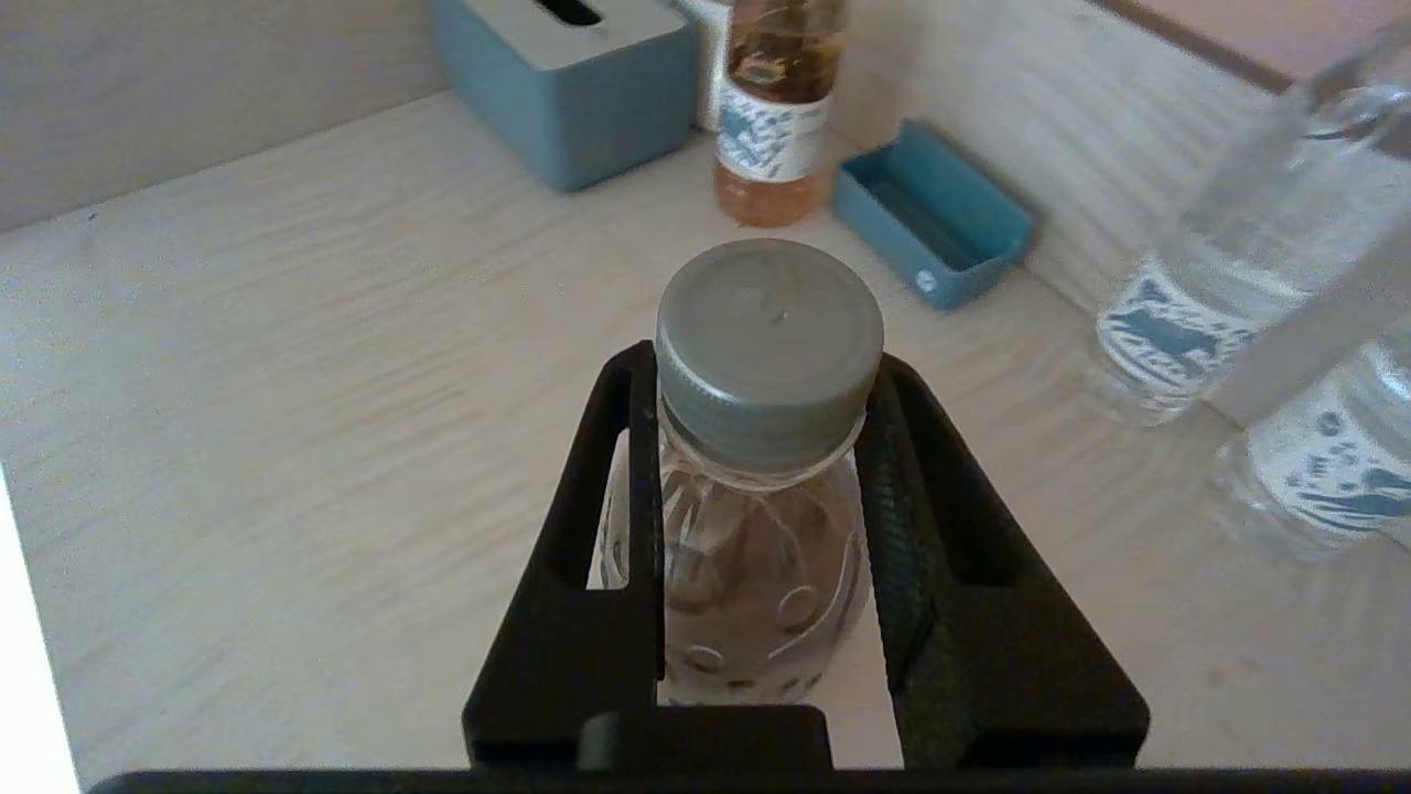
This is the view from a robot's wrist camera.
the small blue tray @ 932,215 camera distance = 44.6 cm
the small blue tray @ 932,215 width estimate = 7.7 cm
